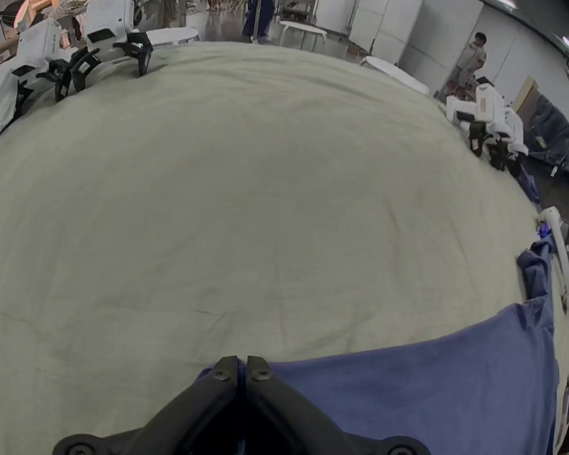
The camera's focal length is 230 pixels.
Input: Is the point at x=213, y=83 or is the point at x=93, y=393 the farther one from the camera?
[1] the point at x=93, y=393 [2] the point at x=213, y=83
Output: 2
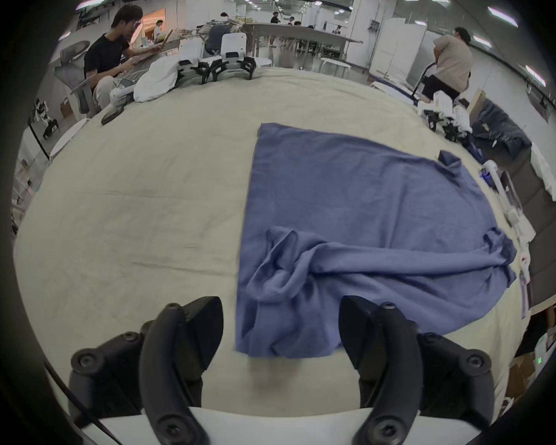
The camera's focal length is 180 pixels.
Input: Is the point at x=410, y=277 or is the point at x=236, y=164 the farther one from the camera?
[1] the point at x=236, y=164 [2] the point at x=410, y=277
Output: 1
